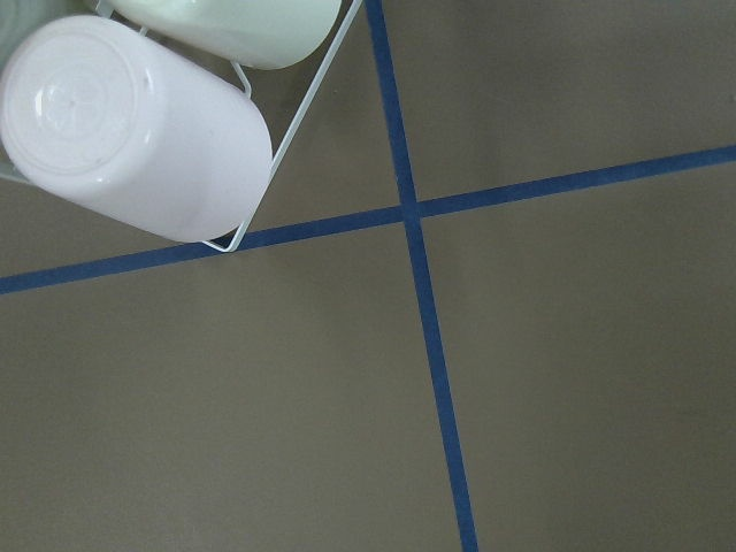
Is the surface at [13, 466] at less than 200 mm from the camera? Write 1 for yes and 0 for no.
0
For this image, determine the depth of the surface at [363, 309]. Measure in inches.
It's 13 in away.
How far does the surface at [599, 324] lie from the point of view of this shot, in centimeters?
The depth is 33 cm.
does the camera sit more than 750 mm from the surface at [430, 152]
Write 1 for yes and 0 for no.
0
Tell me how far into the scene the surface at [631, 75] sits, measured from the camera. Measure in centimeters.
Roughly 32 cm.
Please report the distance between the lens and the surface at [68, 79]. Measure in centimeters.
I'd say 16 cm.
